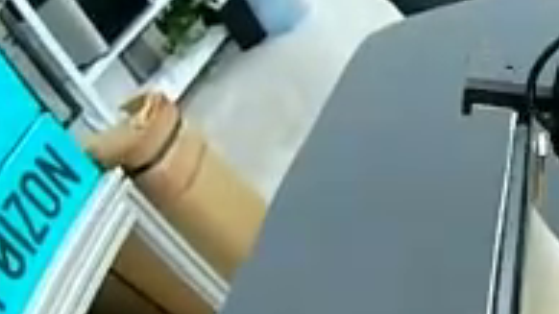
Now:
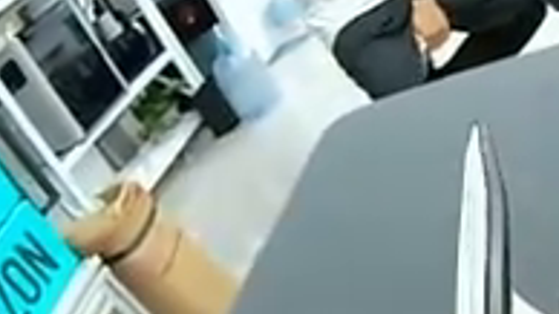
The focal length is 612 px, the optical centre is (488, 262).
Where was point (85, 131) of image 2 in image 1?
[108, 44]
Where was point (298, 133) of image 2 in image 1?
[327, 48]
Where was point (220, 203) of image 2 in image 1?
[246, 115]
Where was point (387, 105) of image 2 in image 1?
[420, 23]
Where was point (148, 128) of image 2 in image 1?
[173, 41]
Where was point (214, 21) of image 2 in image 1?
out of view
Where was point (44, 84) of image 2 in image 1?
out of view
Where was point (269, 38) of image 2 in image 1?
out of view
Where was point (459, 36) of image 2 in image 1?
out of view
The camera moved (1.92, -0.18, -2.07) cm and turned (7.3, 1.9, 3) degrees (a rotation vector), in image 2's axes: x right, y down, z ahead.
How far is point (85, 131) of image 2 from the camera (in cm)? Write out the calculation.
Same point in image 1: (108, 44)
Lens distortion: too large to triangulate
Depth ≈ 257.4 cm
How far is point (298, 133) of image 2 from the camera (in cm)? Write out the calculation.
Same point in image 1: (327, 48)
Lens distortion: too large to triangulate
Depth ≈ 290.3 cm
